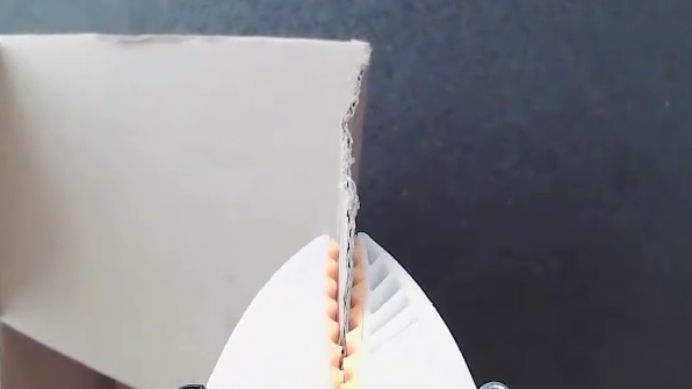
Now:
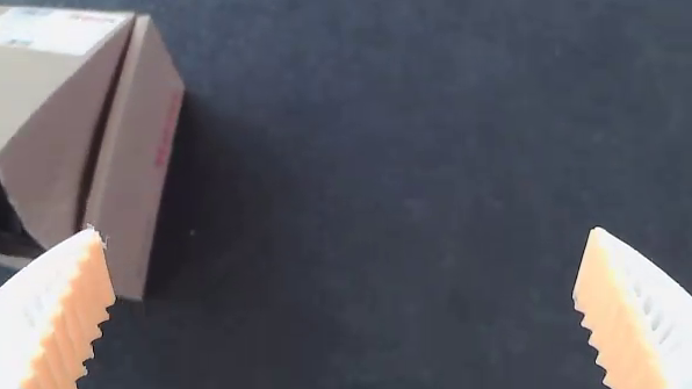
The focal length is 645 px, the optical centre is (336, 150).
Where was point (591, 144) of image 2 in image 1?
out of view
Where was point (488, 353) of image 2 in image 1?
out of view
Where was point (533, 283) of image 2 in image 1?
out of view
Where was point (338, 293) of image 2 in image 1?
out of view
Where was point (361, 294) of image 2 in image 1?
out of view
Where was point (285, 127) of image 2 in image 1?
out of view
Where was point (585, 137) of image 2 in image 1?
out of view
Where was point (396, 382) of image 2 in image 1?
out of view
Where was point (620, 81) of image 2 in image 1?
out of view
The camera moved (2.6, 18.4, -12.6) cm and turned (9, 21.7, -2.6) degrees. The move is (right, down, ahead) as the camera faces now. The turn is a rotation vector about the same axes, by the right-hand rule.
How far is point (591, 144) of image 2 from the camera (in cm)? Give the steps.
Same point in image 1: out of view, so can't triangulate
Estimated depth ≈ 35.6 cm
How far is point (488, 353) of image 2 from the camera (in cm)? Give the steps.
Same point in image 1: out of view, so can't triangulate
Estimated depth ≈ 31.6 cm
